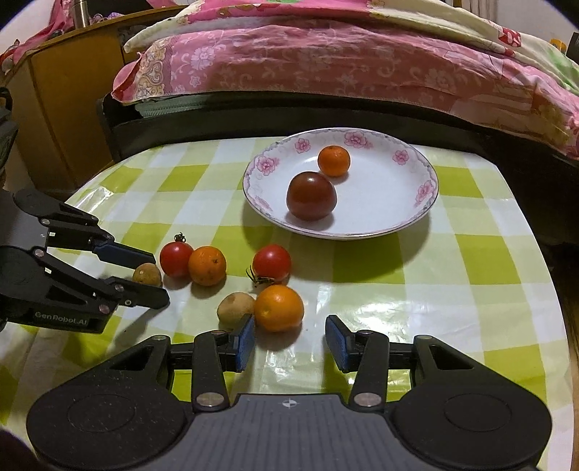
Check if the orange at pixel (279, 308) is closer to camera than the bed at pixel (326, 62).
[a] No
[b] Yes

b

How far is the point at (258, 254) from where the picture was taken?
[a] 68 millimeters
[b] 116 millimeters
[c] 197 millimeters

c

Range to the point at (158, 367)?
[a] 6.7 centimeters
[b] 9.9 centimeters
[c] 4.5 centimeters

a

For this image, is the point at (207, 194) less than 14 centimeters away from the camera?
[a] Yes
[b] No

b

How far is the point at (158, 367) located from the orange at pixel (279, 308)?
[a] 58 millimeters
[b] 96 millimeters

b

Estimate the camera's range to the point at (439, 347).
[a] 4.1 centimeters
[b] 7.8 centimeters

b

